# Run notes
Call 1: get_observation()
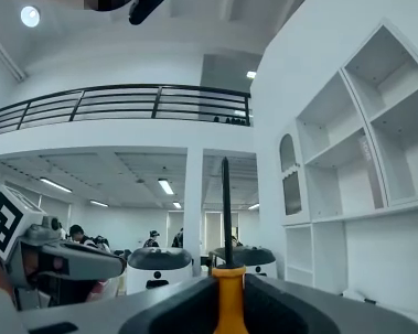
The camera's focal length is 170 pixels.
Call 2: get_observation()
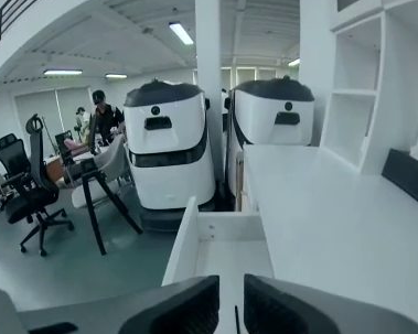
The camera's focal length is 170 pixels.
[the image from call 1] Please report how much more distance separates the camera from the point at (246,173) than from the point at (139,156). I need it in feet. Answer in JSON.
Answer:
{"value_ft": 2.6}
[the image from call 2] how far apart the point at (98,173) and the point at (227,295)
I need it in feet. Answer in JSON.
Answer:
{"value_ft": 3.6}
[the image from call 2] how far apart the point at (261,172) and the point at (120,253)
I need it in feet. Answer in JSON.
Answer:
{"value_ft": 4.1}
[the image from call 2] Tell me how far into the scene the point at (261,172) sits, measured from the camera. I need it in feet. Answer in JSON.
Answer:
{"value_ft": 1.5}
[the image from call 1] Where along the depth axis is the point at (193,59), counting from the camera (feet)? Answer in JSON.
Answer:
{"value_ft": 11.0}
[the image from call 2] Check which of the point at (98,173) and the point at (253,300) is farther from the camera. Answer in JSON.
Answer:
{"value": "point at (98,173)"}
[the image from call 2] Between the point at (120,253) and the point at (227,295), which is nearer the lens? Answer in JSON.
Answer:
{"value": "point at (227,295)"}
